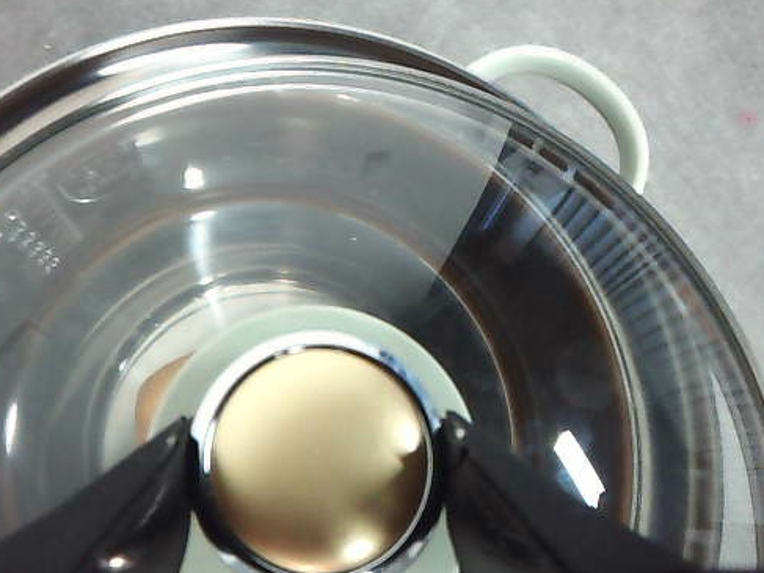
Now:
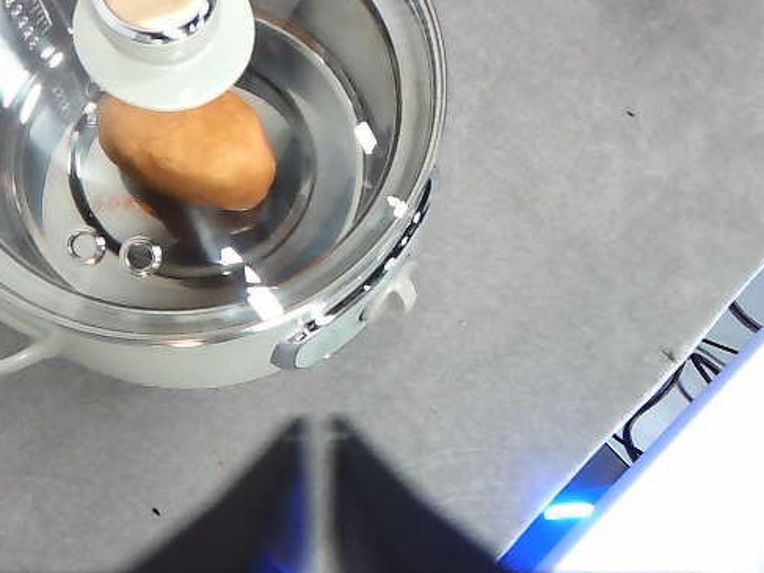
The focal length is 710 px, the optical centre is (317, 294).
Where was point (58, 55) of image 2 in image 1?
[85, 282]
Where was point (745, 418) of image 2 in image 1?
out of view
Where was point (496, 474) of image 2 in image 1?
out of view
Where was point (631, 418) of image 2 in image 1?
out of view
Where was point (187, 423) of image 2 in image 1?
out of view
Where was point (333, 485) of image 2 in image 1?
on the gripper
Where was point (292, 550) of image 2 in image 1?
on the gripper
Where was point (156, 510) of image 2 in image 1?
out of view
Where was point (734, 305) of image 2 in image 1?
out of view
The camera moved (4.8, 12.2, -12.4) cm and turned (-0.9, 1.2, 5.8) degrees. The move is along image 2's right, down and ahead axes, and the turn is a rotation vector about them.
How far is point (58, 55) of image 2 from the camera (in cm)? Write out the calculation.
Match in image 1: (85, 282)
Lens distortion: small
Corrected for the turn = (85, 282) rotated by (0.9, -1.2, -5.8) degrees = (68, 295)
Shift in y = 295 - 55 = 240 px
Pixels from centre = 295 - 294 = 1 px
Depth = (focal length · move down - pixels from centre · move ahead) / shift = (710 · 12.2 - 1 · (-12.4)) / 240 = (8662 - (-12.4)) / 240 = 8674.4 / 240 = 36.1 cm
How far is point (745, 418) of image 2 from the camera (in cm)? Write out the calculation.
Match in image 1: out of view, so can't triangulate
Depth ≈ 43.4 cm
